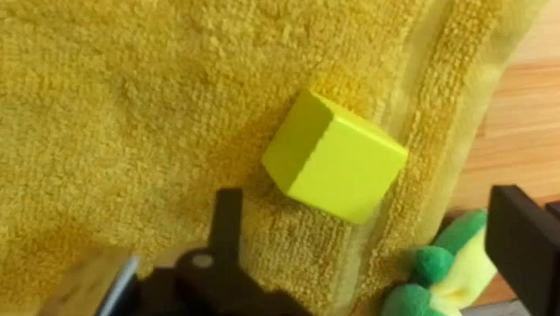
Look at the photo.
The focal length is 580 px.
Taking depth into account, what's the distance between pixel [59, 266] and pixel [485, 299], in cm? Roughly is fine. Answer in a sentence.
The segment joining pixel [59, 266] and pixel [485, 299] has a length of 17 cm.
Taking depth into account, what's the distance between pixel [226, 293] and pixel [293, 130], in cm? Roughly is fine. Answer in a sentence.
The segment joining pixel [226, 293] and pixel [293, 130] has a length of 9 cm.
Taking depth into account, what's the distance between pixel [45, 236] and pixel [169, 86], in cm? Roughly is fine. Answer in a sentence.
The segment joining pixel [45, 236] and pixel [169, 86] has a length of 7 cm.
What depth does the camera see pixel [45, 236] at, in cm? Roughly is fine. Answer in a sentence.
Pixel [45, 236] is at a depth of 19 cm.
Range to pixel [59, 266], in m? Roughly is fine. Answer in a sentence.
The depth of pixel [59, 266] is 0.20 m.
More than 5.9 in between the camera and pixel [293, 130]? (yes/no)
yes
